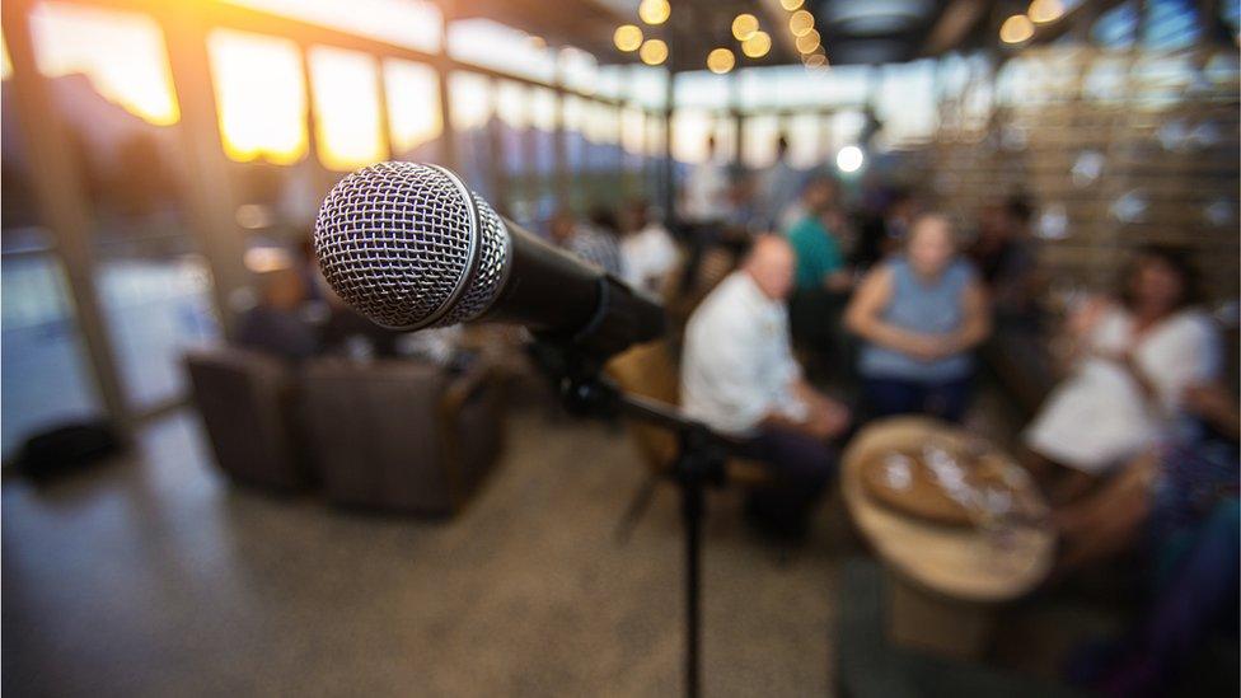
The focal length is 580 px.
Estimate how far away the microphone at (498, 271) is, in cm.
58.2
